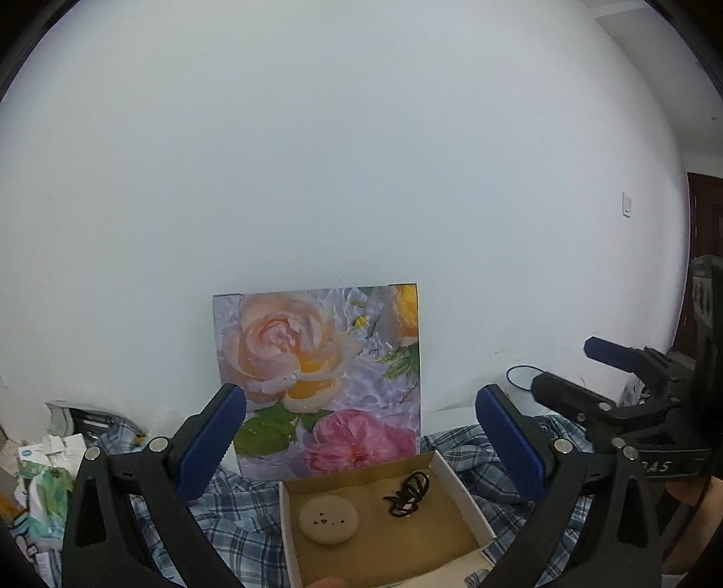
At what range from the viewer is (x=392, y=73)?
1.155 feet

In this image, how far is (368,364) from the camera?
1.291ft

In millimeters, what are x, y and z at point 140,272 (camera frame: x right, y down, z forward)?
(-343, -50, 329)

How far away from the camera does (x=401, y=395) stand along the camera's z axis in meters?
0.403

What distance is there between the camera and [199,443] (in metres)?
0.067

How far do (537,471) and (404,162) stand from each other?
0.444 m

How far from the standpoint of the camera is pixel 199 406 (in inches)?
16.11

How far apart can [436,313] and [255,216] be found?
1.127 ft

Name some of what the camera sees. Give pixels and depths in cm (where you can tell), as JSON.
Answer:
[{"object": "blue plaid shirt", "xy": [240, 507], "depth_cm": 28.2}, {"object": "flower-printed board", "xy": [323, 380], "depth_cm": 38.1}, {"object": "open cardboard box", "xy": [461, 486], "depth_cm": 30.2}, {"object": "white enamel mug", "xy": [524, 385]}]

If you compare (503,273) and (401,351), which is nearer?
(401,351)

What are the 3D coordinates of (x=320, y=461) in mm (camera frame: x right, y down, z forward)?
(-64, 241, 378)

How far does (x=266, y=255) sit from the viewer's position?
383 mm

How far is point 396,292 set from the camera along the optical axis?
0.402 m

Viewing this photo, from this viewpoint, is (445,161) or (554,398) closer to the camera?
(554,398)

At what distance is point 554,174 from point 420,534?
761mm

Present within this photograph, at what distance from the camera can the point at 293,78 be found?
317 millimetres

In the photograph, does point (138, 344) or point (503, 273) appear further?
point (503, 273)

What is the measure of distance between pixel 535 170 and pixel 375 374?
54.7 centimetres
